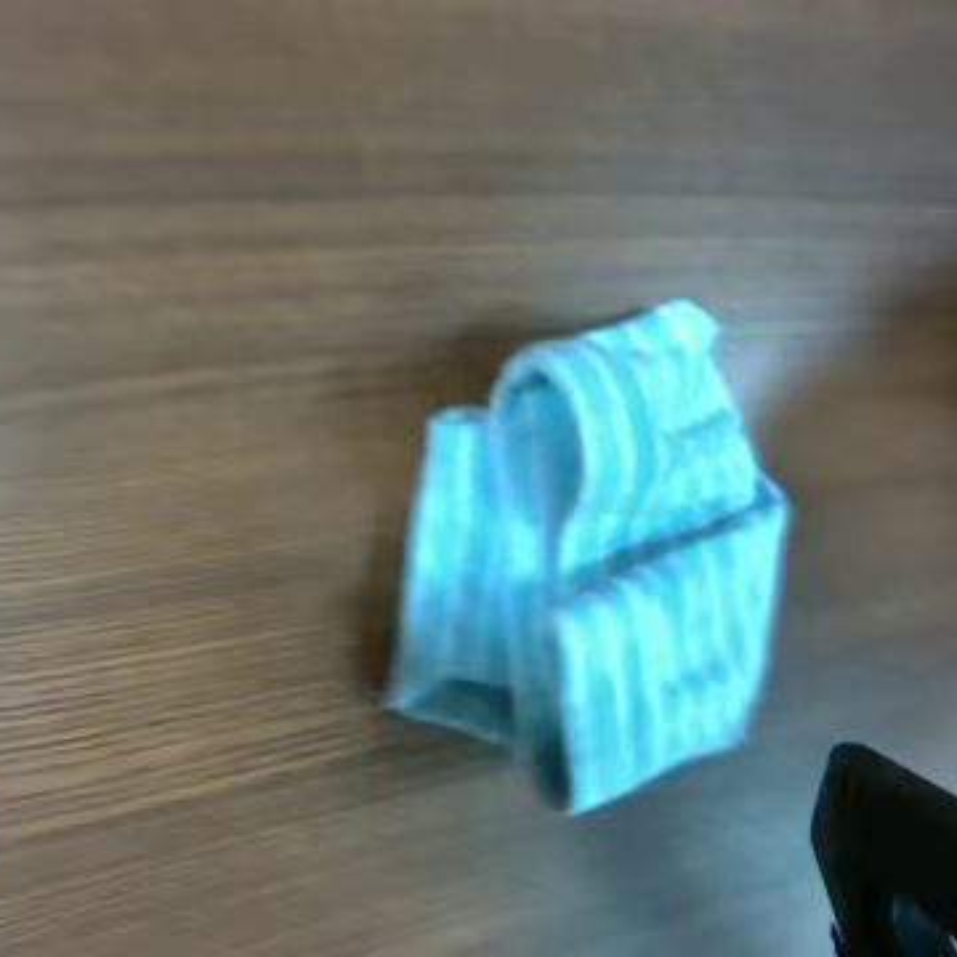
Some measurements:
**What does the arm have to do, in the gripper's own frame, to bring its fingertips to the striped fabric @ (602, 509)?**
Right: 49mm / down: 29mm / forward: 120mm

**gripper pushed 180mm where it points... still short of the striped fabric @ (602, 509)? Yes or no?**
No

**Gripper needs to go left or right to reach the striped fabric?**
right

